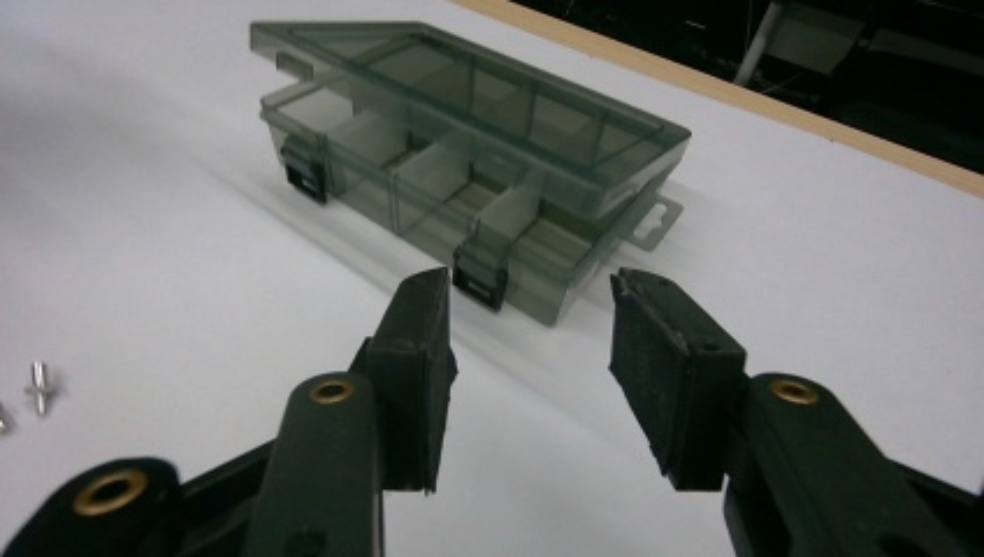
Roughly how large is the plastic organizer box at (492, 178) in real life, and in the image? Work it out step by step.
Physical size ≈ 22.0 cm
Opposite edges: (274, 91), (658, 245)
Apparent size = √((658 − 274)² + (245 − 91)²) = 414 px
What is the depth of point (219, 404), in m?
0.197
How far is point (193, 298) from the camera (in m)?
0.230
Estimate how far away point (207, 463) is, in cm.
18.2
